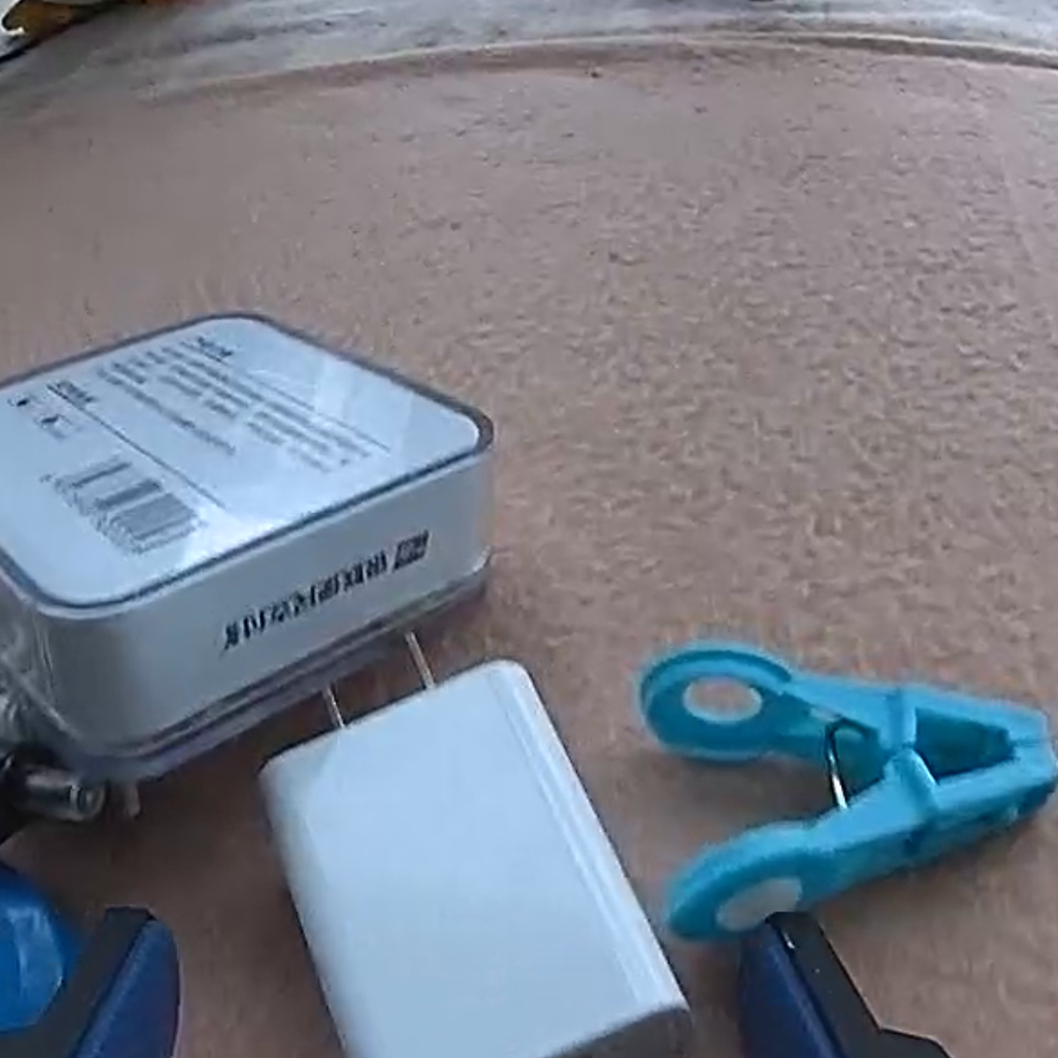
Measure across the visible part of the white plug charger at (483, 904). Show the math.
Physical size ≈ 3.4 cm
Edge pixels: (316, 975), (614, 850)
Size in the image = sqrt((614 - 316)^2 + (975 - 850)^2) = 323 px
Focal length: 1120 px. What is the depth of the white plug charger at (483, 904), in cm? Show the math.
Depth = focal length * physical size / size in the image = 1120 * 3.4 / 323 = 11.8 cm
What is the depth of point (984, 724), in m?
0.12
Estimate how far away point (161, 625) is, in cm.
12.1
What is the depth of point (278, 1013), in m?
0.14
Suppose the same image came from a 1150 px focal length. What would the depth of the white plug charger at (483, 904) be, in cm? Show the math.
Depth = focal length * physical size / size in the image = 1150 * 3.4 / 323 = 12.1 cm
